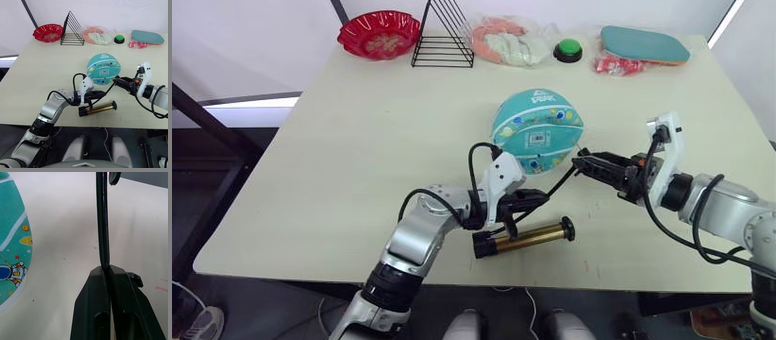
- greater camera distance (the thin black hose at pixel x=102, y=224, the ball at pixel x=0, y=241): ball
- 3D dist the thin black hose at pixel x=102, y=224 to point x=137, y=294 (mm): 44
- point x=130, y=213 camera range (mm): 341
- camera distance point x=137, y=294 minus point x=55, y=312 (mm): -103
